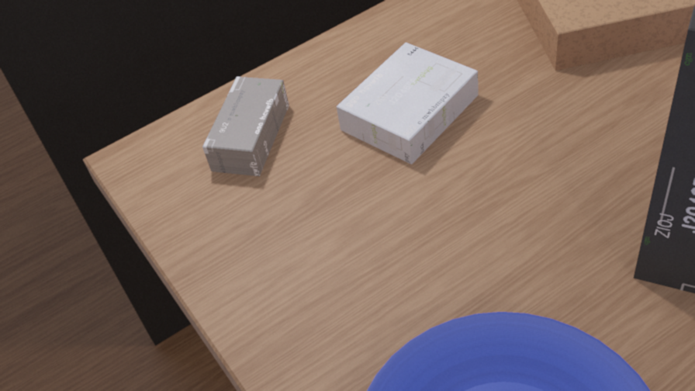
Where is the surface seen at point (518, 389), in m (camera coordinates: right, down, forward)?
(0.099, 0.113, 0.488)

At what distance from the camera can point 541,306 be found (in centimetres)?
52.9

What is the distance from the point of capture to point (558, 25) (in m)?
0.65

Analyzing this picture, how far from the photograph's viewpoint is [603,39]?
2.148ft

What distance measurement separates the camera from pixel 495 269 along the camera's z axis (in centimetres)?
55.1

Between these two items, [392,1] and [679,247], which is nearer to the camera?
[679,247]

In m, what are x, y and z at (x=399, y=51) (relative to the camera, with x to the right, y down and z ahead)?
(0.041, -0.114, 0.669)

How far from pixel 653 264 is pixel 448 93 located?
0.20 metres

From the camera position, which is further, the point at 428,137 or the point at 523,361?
the point at 428,137

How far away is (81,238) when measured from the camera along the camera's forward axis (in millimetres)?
1445

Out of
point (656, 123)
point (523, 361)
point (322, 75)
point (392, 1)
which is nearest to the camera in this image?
point (523, 361)

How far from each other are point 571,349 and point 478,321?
5.5 centimetres

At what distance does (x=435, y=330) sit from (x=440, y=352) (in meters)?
0.01

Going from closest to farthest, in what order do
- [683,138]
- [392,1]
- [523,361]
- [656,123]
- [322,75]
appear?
[683,138], [523,361], [656,123], [322,75], [392,1]

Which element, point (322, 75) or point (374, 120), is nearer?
point (374, 120)

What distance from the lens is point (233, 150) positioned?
0.62 metres

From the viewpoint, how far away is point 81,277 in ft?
4.55

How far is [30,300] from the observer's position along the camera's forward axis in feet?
4.49

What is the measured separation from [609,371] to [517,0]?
0.37m

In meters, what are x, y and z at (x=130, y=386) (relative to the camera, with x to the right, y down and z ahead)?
(-0.319, 0.281, 1.239)

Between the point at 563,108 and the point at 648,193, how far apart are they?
3.96 inches

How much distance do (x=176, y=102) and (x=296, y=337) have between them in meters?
0.56

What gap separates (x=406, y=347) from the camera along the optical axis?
49.6 cm
